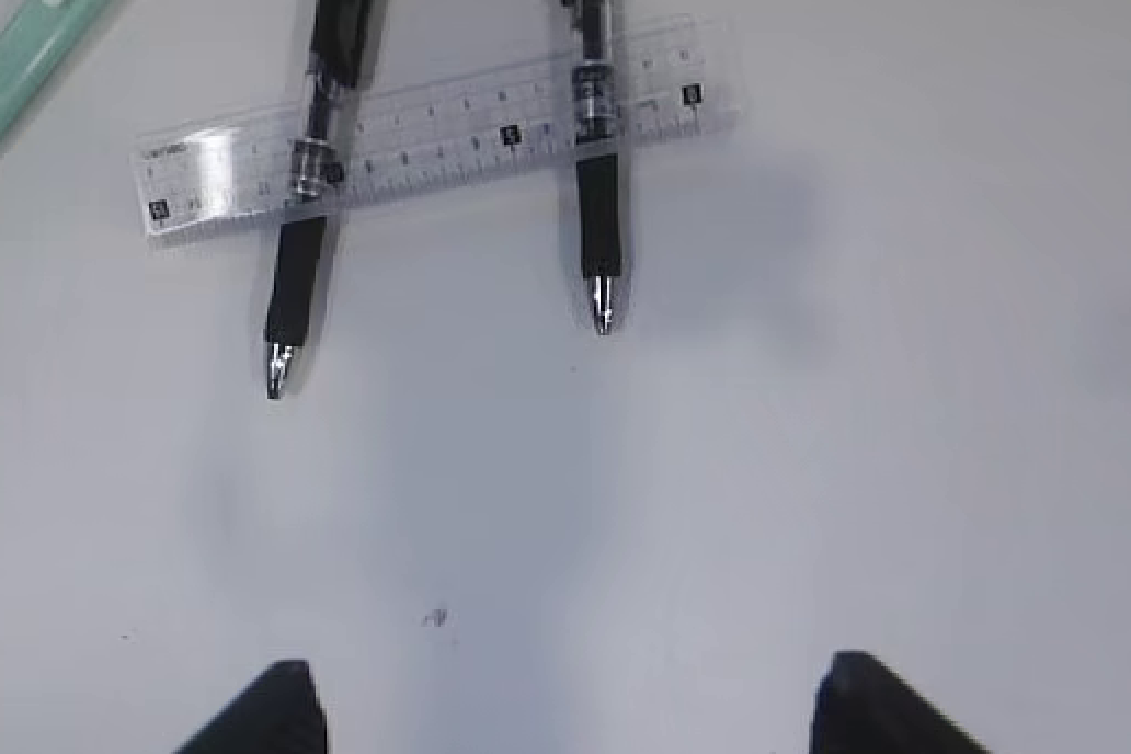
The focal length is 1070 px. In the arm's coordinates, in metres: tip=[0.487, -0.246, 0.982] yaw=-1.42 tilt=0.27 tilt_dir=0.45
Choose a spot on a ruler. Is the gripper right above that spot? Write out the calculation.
Ruler: at (435, 130)
Spot straight below the gripper: (602, 442)
Gap right in the image ≈ -0.046 m
Gap up in the image ≈ 0.087 m
Image right, in the arm's axes = (cos(yaw), sin(yaw)) = (cos(-1.42), sin(-1.42)) = (0.150, -0.989)
Image up, in the arm's axes = (-sin(yaw), cos(yaw)) = (0.989, 0.150)
Move = gap right × image right + gap up × image up = -0.046 × (0.150, -0.989) + 0.087 × (0.989, 0.150) = (0.079, 0.059) m
Target = tip + move = (0.487, -0.246) + (0.079, 0.059) = (0.566, -0.187) m
Length of the move = √(0.079² + 0.059²) = 0.099 m
Lined up (within 0.02 m)? 0.099 ≥ 0.02, so no
